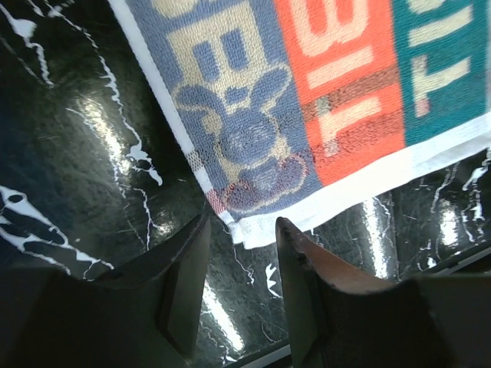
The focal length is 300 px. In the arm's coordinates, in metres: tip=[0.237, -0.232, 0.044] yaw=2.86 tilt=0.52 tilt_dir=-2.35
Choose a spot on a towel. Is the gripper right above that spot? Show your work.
Towel: at (305, 107)
Going straight down, the gripper lands at: (230, 200)
Error right in the picture ≈ 0.041 m
Error up in the picture ≈ 0.052 m
Picture right, in the arm's axes = (cos(yaw), sin(yaw)) = (cos(2.86), sin(2.86)) = (-0.961, 0.278)
Picture up, in the arm's axes = (-sin(yaw), cos(yaw)) = (-0.278, -0.961)
Move = error right × picture right + error up × picture up = 0.041 × (-0.961, 0.278) + 0.052 × (-0.278, -0.961) = (-0.054, -0.039) m
Target = tip + move = (0.237, -0.232) + (-0.054, -0.039) = (0.183, -0.271) m
Length of the move = √((-0.054)² + (-0.039)²) = 0.067 m
Lined up (within 0.02 m)? 0.067 ≥ 0.02, so no
